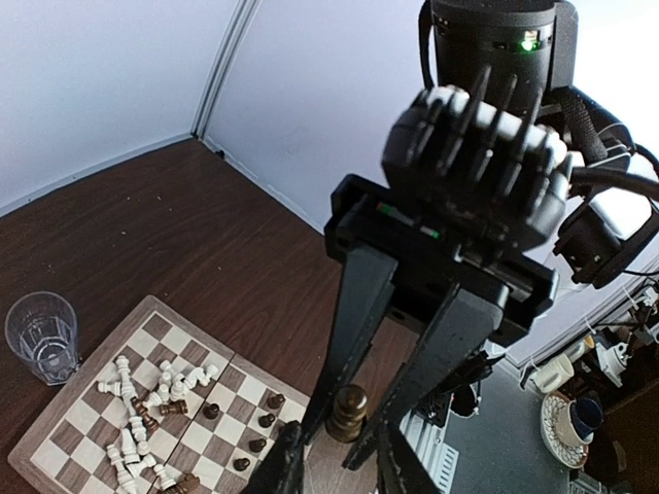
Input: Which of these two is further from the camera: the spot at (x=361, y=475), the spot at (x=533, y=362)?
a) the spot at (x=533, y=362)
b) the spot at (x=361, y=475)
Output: a
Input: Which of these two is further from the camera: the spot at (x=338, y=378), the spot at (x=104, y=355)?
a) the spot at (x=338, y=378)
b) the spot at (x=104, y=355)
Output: b
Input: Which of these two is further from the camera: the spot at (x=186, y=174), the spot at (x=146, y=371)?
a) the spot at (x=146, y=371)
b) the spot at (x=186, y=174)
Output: b
